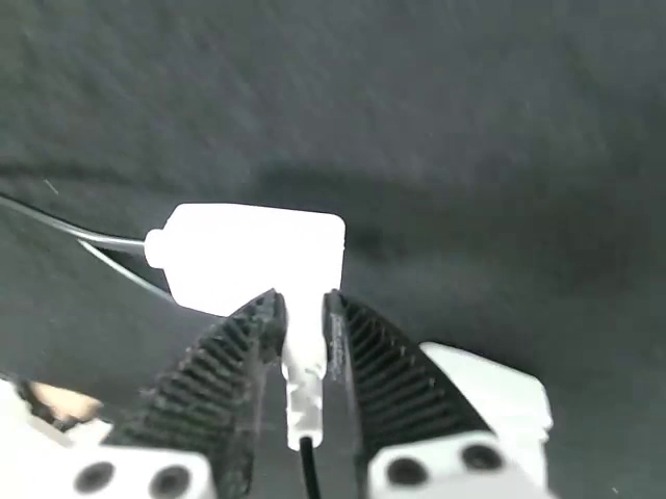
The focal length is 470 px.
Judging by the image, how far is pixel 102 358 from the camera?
8.34 inches

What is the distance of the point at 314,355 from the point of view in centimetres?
12.3

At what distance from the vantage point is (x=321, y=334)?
125 millimetres

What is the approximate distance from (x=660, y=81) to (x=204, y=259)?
128 millimetres

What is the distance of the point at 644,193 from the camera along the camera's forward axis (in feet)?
0.443

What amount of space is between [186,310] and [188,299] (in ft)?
0.154

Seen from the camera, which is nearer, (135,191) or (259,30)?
(259,30)

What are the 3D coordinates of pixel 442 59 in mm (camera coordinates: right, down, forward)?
(30, -47, 123)

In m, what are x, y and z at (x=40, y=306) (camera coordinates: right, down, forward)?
(-0.120, 0.027, 0.198)

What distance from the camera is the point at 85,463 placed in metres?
0.074

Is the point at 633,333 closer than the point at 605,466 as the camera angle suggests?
Yes

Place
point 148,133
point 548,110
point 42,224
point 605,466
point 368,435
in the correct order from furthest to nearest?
point 605,466
point 42,224
point 148,133
point 548,110
point 368,435

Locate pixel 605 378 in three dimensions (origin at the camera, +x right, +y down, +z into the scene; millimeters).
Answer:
(105, 52, 179)

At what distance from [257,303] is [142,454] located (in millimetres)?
52

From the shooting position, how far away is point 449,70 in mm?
124

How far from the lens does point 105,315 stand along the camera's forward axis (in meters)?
0.195

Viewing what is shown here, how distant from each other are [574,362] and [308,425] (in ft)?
0.370

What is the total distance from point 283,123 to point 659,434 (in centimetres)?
19.6

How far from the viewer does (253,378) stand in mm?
97

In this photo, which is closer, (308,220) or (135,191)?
(308,220)

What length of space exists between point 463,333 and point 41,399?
0.688ft

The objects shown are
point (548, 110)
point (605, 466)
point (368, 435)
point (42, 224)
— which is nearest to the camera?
point (368, 435)

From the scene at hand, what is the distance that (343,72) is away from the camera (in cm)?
12.9
